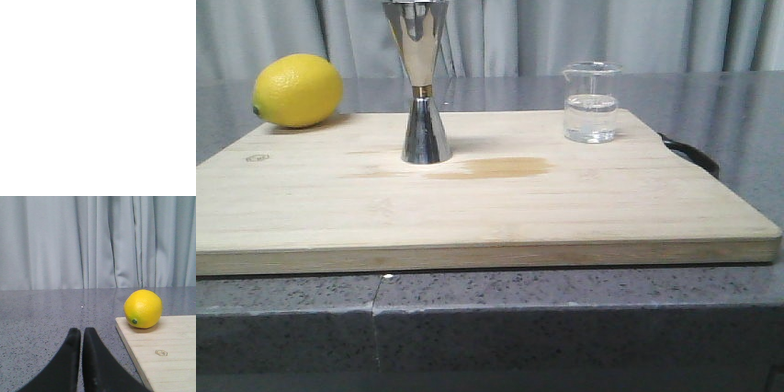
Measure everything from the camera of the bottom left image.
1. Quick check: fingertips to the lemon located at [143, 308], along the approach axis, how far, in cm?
21.4
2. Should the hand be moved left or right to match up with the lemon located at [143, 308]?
right
